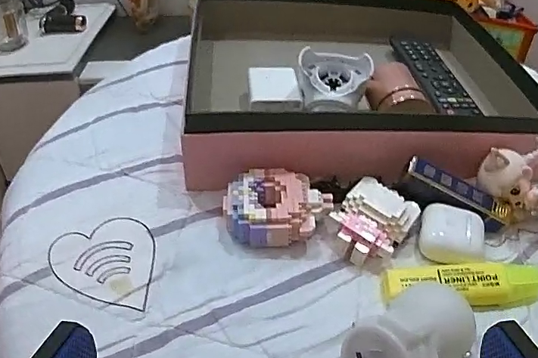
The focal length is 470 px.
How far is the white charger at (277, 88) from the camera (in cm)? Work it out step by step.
True span: about 3.8 cm
Edges: (248, 89), (298, 88)
Span in pixels = sqrt((298 - 248)^2 + (89 - 88)^2) = 50 px
Depth = focal length * true span / span in pixels = 470 * 3.8 / 50 = 35.7 cm
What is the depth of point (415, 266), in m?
0.267
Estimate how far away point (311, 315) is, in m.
0.237
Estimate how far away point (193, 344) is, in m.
0.218
